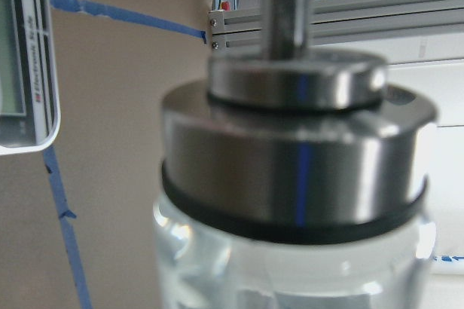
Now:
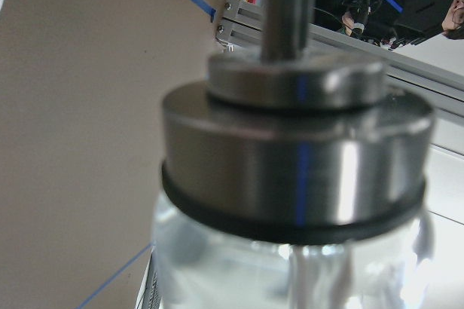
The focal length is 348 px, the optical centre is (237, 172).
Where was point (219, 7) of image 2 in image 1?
[207, 27]
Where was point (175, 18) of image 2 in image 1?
[177, 54]
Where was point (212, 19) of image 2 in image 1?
[205, 41]
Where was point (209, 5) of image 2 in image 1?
[196, 29]
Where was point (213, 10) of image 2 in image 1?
[203, 32]
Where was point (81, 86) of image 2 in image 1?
[133, 147]
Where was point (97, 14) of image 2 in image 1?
[122, 82]
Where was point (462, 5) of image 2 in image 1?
out of view
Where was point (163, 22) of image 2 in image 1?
[170, 63]
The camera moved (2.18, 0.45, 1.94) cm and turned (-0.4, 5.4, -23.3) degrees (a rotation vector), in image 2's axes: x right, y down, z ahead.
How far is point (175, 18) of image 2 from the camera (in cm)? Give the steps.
Match in image 1: (177, 54)
Lens distortion: small
Corrected for the turn = (177, 54) rotated by (0.4, -5.4, 23.3) degrees = (197, 29)
Disparity in x = 197 − 175 = 22 px
Pixels from centre = 197 − 237 = -40 px
Depth = (focal length × move right − pixels from centre × move ahead) / disparity = (348 × 2.18 − (-40) × 1.94) / 22 = (758.64 − (-77.6)) / 22 = 836.24 / 22 = 38.0 cm
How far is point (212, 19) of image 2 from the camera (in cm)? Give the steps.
Match in image 1: (205, 41)
Lens distortion: small
Corrected for the turn = (205, 41) rotated by (0.4, -5.4, 23.3) degrees = (228, 29)
Disparity in x = 228 − 212 = 16 px
Pixels from centre = 228 − 237 = -9 px
Depth = (focal length × move right − pixels from centre × move ahead) / disparity = (348 × 2.18 − (-9) × 1.94) / 16 = (758.64 − (-17.46)) / 16 = 776.1 / 16 = 48.5 cm
